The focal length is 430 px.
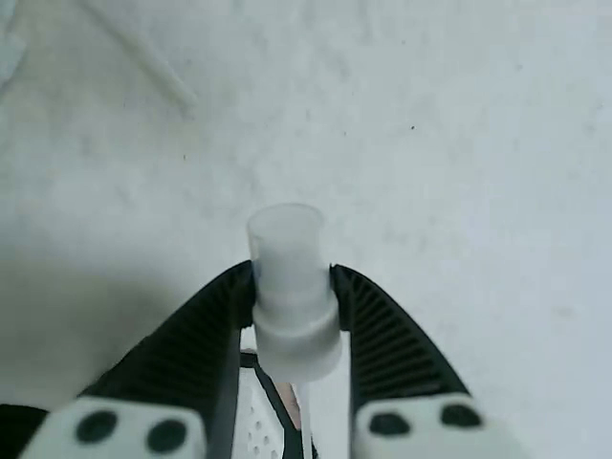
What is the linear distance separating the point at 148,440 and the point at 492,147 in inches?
8.09

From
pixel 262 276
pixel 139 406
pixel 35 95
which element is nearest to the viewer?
pixel 139 406

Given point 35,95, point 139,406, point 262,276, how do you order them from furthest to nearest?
point 35,95
point 262,276
point 139,406

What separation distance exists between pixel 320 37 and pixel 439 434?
18.0cm

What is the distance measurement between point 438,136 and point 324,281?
0.411 ft

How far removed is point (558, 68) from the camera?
0.701 ft

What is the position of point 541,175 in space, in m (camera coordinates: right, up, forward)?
(0.119, 0.028, 0.226)

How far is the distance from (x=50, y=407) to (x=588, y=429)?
32.6cm

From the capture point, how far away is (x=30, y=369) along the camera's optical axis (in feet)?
0.77

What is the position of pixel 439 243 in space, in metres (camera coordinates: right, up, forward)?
(0.067, -0.007, 0.231)

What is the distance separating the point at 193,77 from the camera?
0.667 feet

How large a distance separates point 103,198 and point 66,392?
0.372ft

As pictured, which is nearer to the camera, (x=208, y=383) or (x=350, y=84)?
(x=208, y=383)

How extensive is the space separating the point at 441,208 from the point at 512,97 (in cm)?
6.4

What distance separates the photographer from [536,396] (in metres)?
0.26

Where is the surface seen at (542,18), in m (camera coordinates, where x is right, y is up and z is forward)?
(0.110, 0.102, 0.208)

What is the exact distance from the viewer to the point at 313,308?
0.12m

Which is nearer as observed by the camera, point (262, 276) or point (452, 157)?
point (262, 276)

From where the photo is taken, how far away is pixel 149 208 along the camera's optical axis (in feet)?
0.71

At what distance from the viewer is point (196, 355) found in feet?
0.31

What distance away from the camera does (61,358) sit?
23.4 cm

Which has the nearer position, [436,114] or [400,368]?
[400,368]

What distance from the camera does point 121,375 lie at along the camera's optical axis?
0.290ft
